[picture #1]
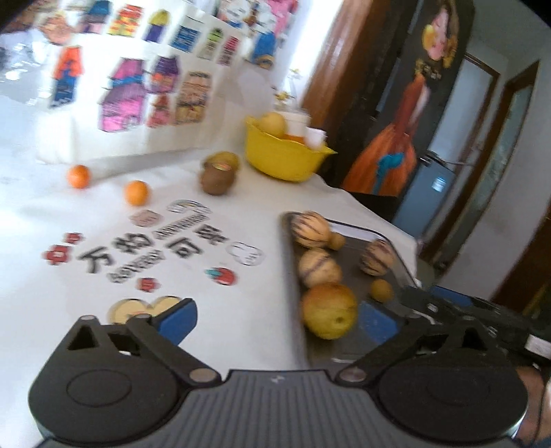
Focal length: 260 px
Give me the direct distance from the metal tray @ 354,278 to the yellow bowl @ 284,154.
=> 0.285 metres
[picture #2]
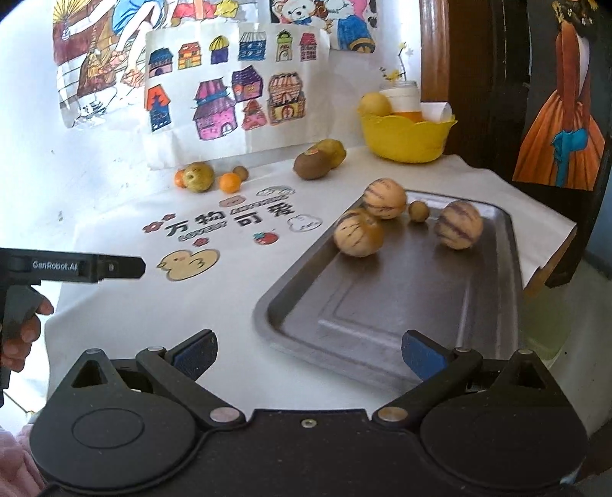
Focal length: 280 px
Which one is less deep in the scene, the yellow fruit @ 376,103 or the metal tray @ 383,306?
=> The metal tray
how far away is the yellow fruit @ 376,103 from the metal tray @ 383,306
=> 0.392 metres
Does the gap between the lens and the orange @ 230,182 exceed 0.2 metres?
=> Yep
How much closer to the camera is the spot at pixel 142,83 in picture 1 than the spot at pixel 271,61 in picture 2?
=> 0.147 metres
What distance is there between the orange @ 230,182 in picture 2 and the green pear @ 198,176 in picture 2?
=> 0.055 metres
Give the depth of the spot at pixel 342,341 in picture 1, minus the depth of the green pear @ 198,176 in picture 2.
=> -0.182 metres
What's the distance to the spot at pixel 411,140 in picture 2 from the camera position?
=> 0.460 metres
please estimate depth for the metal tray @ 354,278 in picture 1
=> 0.330 metres
